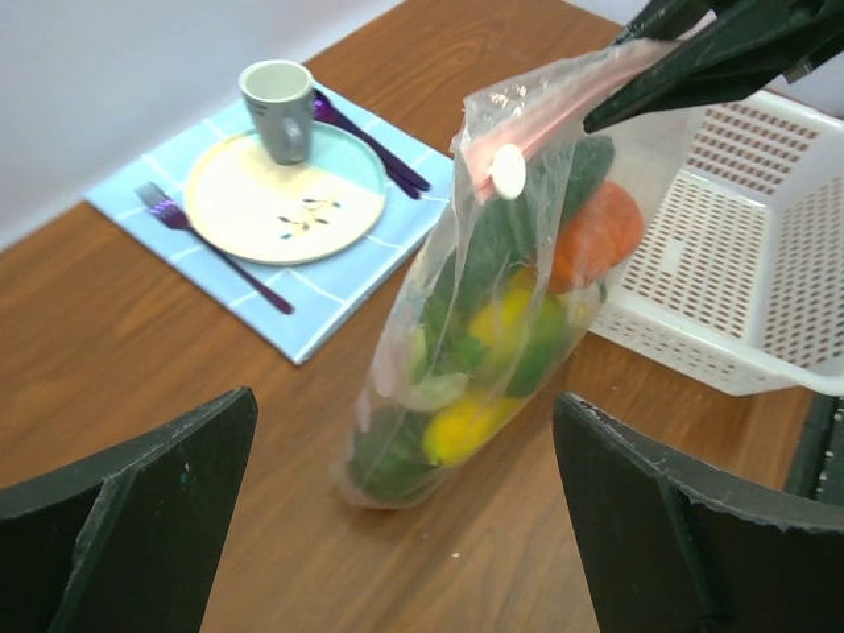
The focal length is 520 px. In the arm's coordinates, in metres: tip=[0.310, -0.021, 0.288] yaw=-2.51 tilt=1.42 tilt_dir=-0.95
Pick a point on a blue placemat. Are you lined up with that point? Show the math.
Blue placemat: pixel (331, 297)
Spot straight below the gripper: (405, 558)
Error right in the picture ≈ -0.073 m
Error up in the picture ≈ 0.225 m
Picture right, in the arm's axes = (cos(yaw), sin(yaw)) = (cos(-2.51), sin(-2.51)) = (-0.807, -0.590)
Picture up, in the arm's axes = (-sin(yaw), cos(yaw)) = (0.590, -0.807)
Move = error right · picture right + error up · picture up = -0.073 · (-0.807, -0.590) + 0.225 · (0.590, -0.807) = (0.192, -0.139) m
Goal = tip + move = (0.310, -0.021) + (0.192, -0.139) = (0.502, -0.160) m
Distance to move = √(0.192² + (-0.139)²) = 0.237 m
Lined up (within 0.02 m)? 0.237 ≥ 0.02, so no
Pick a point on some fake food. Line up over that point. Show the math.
Fake food: pixel (508, 343)
Spot straight below the gripper: (405, 558)
Error right in the picture ≈ 0.051 m
Error up in the picture ≈ 0.072 m
Picture right, in the arm's axes = (cos(yaw), sin(yaw)) = (cos(-2.51), sin(-2.51)) = (-0.807, -0.590)
Picture up, in the arm's axes = (-sin(yaw), cos(yaw)) = (0.590, -0.807)
Move = error right · picture right + error up · picture up = 0.051 · (-0.807, -0.590) + 0.072 · (0.590, -0.807) = (0.001, -0.088) m
Goal = tip + move = (0.310, -0.021) + (0.001, -0.088) = (0.311, -0.109) m
Distance to move = √(0.001² + (-0.088)²) = 0.088 m
Already lined up (within 0.02 m)? 0.088 ≥ 0.02, so no
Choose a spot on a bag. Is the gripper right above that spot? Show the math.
Bag: pixel (462, 371)
Spot straight below the gripper: (405, 558)
Error right in the picture ≈ 0.028 m
Error up in the picture ≈ 0.060 m
Picture right, in the arm's axes = (cos(yaw), sin(yaw)) = (cos(-2.51), sin(-2.51)) = (-0.807, -0.590)
Picture up, in the arm's axes = (-sin(yaw), cos(yaw)) = (0.590, -0.807)
Move = error right · picture right + error up · picture up = 0.028 · (-0.807, -0.590) + 0.060 · (0.590, -0.807) = (0.013, -0.065) m
Goal = tip + move = (0.310, -0.021) + (0.013, -0.065) = (0.323, -0.086) m
Distance to move = √(0.013² + (-0.065)²) = 0.066 m
Lined up (within 0.02 m)? 0.066 ≥ 0.02, so no
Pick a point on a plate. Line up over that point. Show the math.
Plate: pixel (284, 198)
Spot straight below the gripper: (405, 558)
Error right in the picture ≈ -0.134 m
Error up in the picture ≈ 0.344 m
Picture right, in the arm's axes = (cos(yaw), sin(yaw)) = (cos(-2.51), sin(-2.51)) = (-0.807, -0.590)
Picture up, in the arm's axes = (-sin(yaw), cos(yaw)) = (0.590, -0.807)
Move = error right · picture right + error up · picture up = -0.134 · (-0.807, -0.590) + 0.344 · (0.590, -0.807) = (0.311, -0.199) m
Goal = tip + move = (0.310, -0.021) + (0.311, -0.199) = (0.621, -0.220) m
Distance to move = √(0.311² + (-0.199)²) = 0.369 m
Already lined up (within 0.02 m)? 0.369 ≥ 0.02, so no
